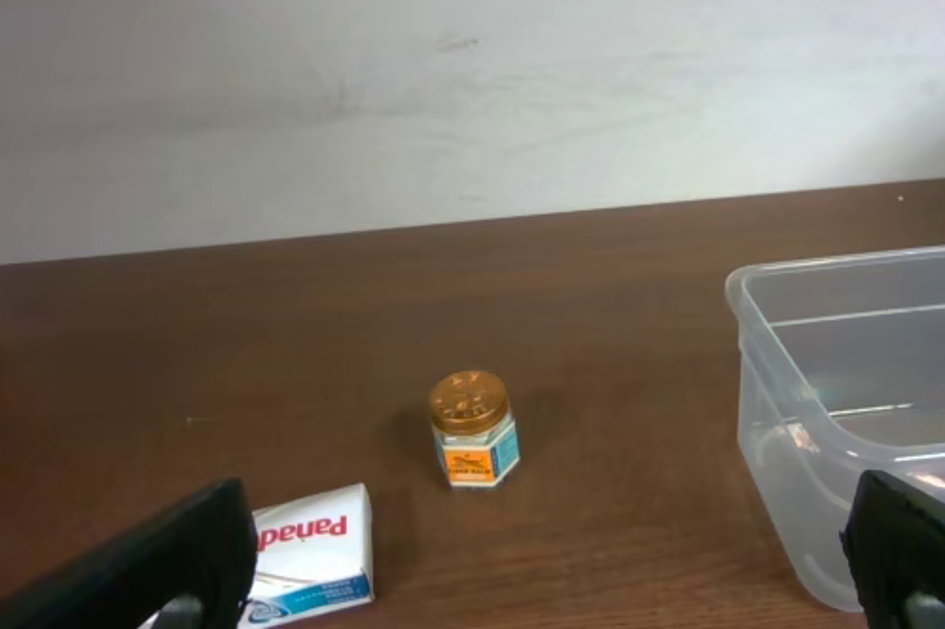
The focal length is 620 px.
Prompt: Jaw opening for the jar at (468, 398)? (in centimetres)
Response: 3.8 cm.

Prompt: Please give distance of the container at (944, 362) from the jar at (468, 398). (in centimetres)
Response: 25.0 cm.

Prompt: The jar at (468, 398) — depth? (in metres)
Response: 0.299 m.

